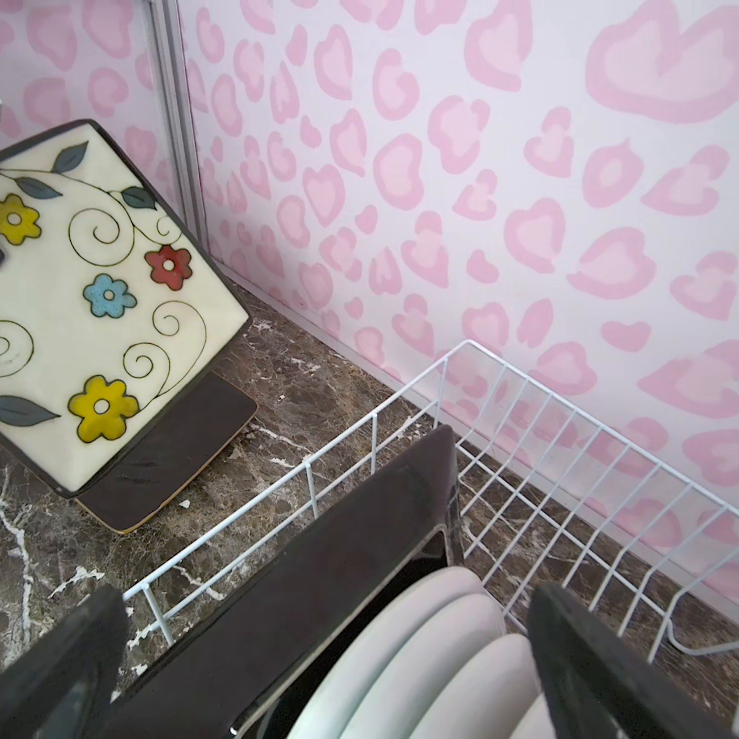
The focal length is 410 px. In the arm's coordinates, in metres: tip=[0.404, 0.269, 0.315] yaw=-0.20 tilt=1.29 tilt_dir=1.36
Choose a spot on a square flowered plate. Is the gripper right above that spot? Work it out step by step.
Square flowered plate: pixel (63, 345)
Spot straight below the gripper: (310, 721)
Gap right in the picture ≈ -0.199 m
Gap up in the picture ≈ 0.213 m
Picture right, in the arm's axes = (cos(yaw), sin(yaw)) = (cos(-0.20), sin(-0.20)) = (0.980, -0.199)
Picture up, in the arm's axes = (-sin(yaw), cos(yaw)) = (0.199, 0.980)
Move = gap right × picture right + gap up × picture up = -0.199 × (0.980, -0.199) + 0.213 × (0.199, 0.980) = (-0.153, 0.248) m
New position = tip + move = (0.404, 0.269) + (-0.153, 0.248) = (0.251, 0.517) m
Distance to move = √((-0.153)² + 0.248²) = 0.291 m
Lined up (within 0.02 m)? 0.291 ≥ 0.02, so no
